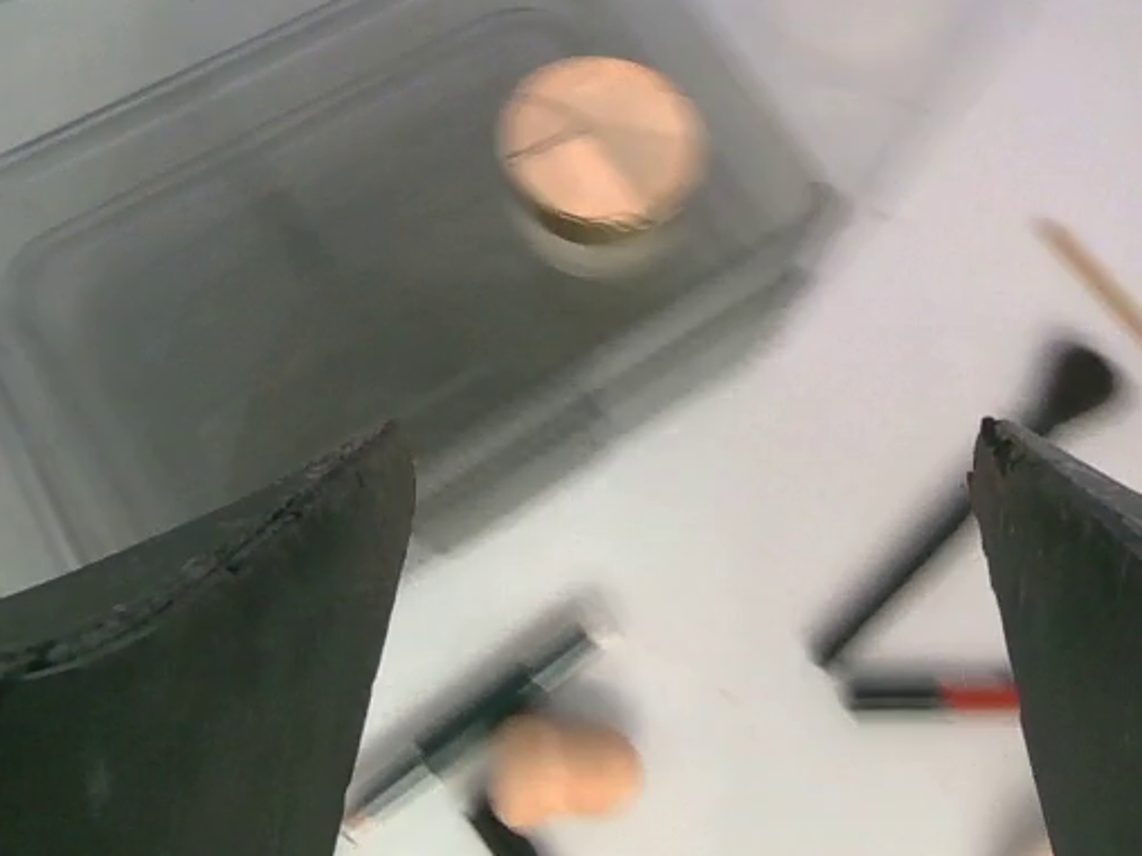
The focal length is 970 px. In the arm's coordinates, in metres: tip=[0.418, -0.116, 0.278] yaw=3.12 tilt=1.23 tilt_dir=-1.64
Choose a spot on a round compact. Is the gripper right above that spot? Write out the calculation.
Round compact: pixel (601, 129)
Spot straight below the gripper: (613, 590)
Gap right in the picture: about -0.015 m
Gap up in the picture: about 0.121 m
Picture right, in the arm's axes = (cos(yaw), sin(yaw)) = (cos(3.12), sin(3.12)) = (-1.000, 0.022)
Picture up, in the arm's axes = (-sin(yaw), cos(yaw)) = (-0.022, -1.000)
Move = gap right * picture right + gap up * picture up = -0.015 * (-1.000, 0.022) + 0.121 * (-0.022, -1.000) = (0.012, -0.121) m
Target = tip + move = (0.418, -0.116) + (0.012, -0.121) = (0.430, -0.237) m
Length of the move = sqrt(0.012^2 + (-0.121)^2) = 0.122 m
Lined up (within 0.02 m)? 0.122 >= 0.02, so no
